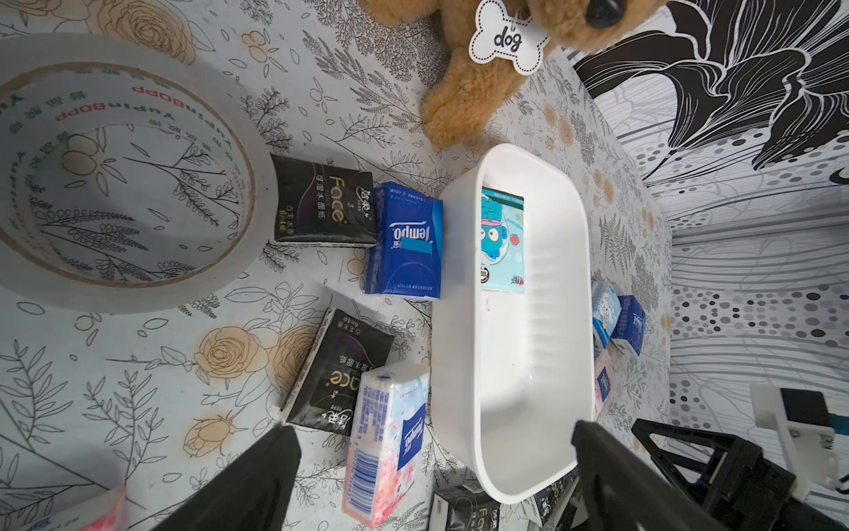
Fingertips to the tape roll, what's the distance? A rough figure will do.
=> 18 cm
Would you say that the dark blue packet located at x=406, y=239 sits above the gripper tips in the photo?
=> yes
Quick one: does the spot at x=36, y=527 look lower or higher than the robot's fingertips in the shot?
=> lower
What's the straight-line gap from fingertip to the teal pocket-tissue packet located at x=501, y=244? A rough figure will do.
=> 15 cm
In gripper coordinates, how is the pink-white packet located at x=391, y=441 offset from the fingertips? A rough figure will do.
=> 2 cm left, 7 cm down, 5 cm forward
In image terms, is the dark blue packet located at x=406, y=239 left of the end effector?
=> yes
